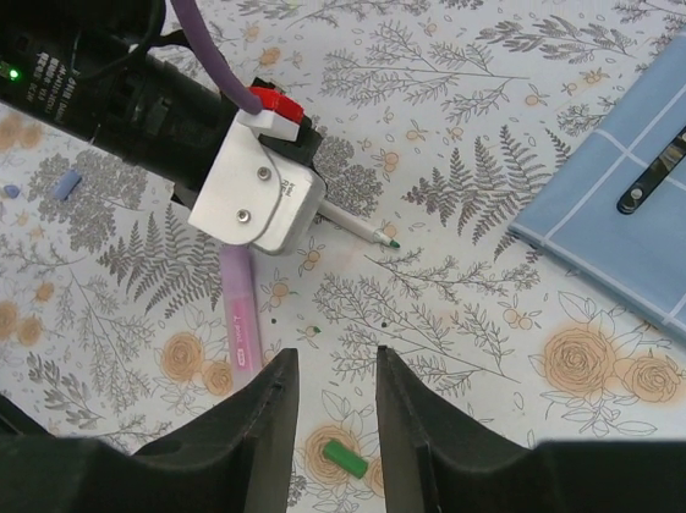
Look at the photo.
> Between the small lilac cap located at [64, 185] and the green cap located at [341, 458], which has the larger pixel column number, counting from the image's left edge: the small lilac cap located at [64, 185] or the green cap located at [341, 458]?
the green cap
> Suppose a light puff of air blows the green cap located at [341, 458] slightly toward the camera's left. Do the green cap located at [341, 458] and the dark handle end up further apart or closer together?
further apart
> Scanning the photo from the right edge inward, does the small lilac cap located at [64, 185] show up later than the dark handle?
yes
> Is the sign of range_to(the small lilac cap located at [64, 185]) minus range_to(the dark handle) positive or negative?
positive
